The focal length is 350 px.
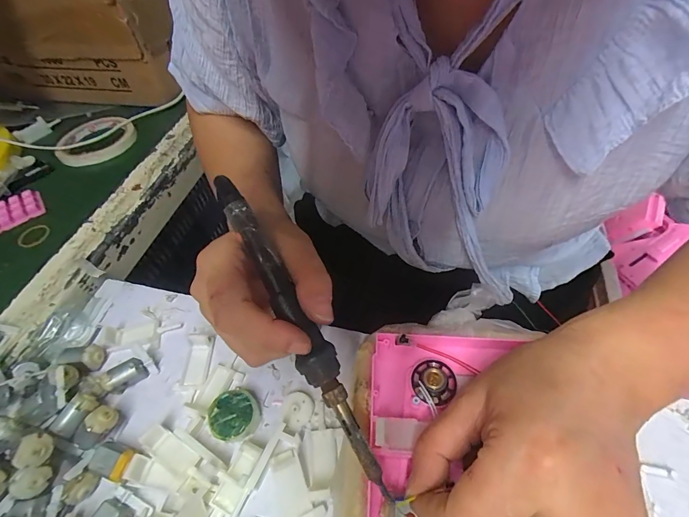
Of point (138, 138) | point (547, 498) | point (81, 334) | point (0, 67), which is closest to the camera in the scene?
point (547, 498)

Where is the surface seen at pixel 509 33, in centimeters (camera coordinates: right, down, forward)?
(8.2, -11.2, 17.3)

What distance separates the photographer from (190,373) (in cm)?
27.3

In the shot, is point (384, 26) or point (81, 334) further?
point (81, 334)

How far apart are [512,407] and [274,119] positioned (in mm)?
317

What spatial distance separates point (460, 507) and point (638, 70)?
215 millimetres

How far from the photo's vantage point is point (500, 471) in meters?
0.133

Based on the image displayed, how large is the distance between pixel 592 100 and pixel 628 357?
0.129 metres

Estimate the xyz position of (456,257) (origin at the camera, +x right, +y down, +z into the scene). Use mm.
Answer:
(90, -1, 281)

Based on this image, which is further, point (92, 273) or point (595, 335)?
point (92, 273)

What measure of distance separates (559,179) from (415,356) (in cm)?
14.5

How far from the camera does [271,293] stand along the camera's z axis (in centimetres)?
19.6

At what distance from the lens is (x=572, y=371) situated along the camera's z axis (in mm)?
161

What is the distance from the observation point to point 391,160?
0.210 metres

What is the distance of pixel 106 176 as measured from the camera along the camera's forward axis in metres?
0.454

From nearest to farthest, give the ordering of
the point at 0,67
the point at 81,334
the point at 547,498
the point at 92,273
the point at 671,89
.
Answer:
the point at 547,498, the point at 671,89, the point at 81,334, the point at 92,273, the point at 0,67

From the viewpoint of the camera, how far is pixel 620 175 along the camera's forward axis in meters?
0.216

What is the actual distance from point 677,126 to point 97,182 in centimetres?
56.0

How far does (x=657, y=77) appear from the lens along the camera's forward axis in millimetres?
170

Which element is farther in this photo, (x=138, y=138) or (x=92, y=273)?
(x=138, y=138)

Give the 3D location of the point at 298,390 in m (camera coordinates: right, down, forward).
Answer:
(-0.034, 0.099, 0.261)

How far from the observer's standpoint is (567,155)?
0.191 m

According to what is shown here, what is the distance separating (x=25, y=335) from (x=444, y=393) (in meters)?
0.336
